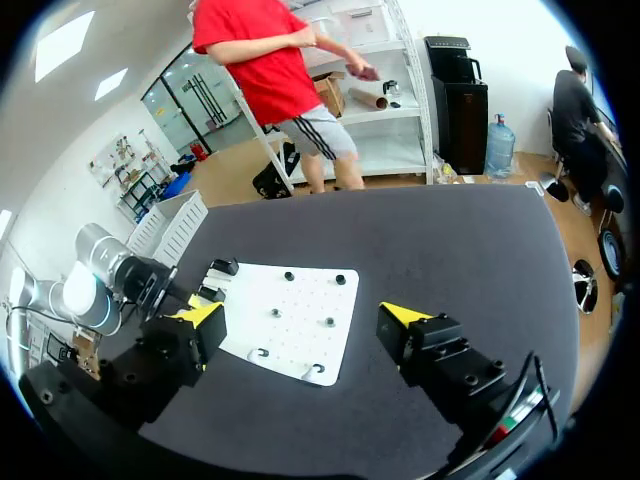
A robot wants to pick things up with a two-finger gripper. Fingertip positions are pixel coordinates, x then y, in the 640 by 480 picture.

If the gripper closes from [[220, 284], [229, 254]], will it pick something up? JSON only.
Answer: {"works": true}

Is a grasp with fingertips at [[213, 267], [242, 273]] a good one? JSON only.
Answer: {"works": true}

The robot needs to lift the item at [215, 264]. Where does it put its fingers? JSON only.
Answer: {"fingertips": [[220, 282], [234, 255]]}

